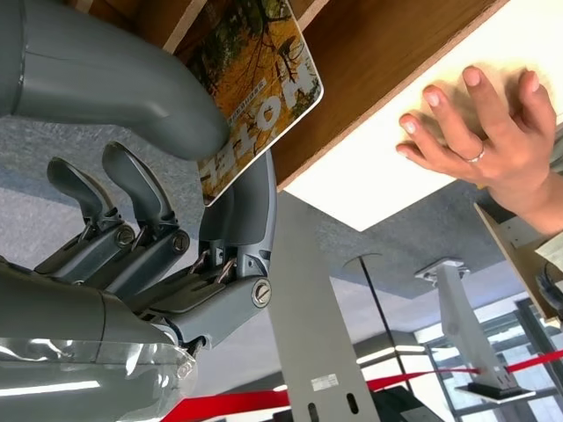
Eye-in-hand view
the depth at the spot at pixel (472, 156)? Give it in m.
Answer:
Approximately 0.37 meters.
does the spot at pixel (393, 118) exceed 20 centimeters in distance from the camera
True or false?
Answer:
true
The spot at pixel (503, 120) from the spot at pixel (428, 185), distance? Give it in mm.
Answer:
151 millimeters or so.
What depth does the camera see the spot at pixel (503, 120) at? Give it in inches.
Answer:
About 14 inches from the camera.
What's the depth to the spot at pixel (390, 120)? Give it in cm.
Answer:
About 38 centimeters.
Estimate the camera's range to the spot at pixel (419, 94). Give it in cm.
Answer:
Close to 35 centimeters.
